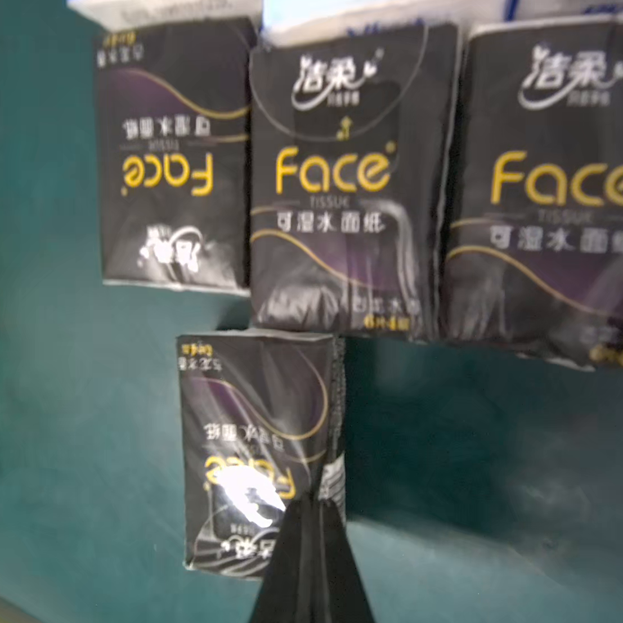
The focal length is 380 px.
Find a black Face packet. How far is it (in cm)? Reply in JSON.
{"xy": [597, 104], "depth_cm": 7.1}
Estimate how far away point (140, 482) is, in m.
0.141
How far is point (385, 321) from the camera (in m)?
0.085
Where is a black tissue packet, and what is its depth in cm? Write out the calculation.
Position in the image: (353, 99)
Endpoints: (252, 168), (443, 183)
Span in the image = sqrt((443 - 252)^2 + (183 - 168)^2) = 192 px
Physical span: about 4.3 cm
Depth = focal length * physical span / span in the image = 380 * 4.3 / 192 = 8.5 cm
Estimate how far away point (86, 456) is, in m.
0.147
